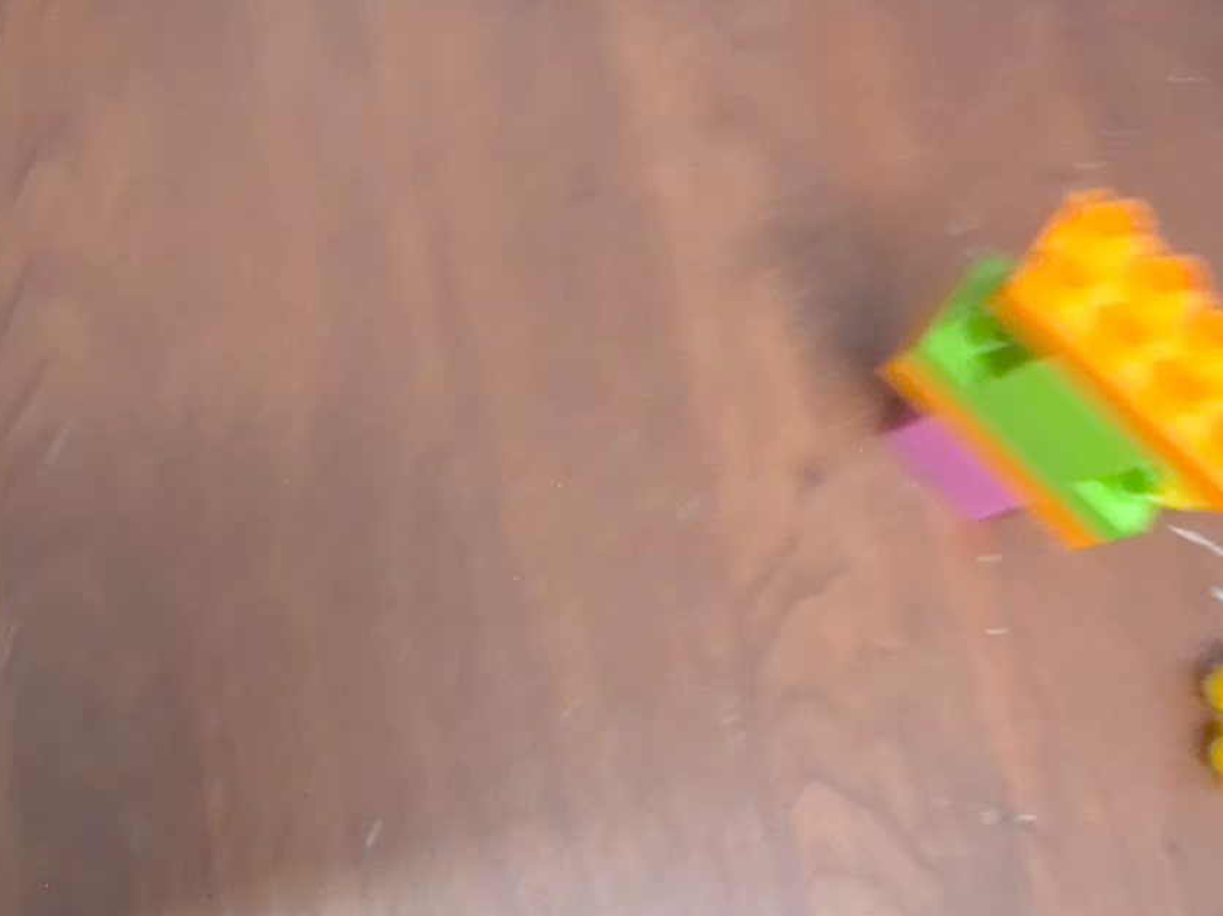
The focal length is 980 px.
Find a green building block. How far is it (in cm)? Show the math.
Location: (972, 377)
Endpoints: (939, 313), (1159, 509)
Size in the image = √((1159 - 939)² + (509 - 313)²) = 295 px
Actual size ≈ 7.1 cm
Distance = focal length · actual size / size in the image = 980 · 7.1 / 295 = 23.6 cm
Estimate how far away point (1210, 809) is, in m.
0.259
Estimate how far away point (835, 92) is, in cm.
30.3
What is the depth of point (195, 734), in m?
0.221
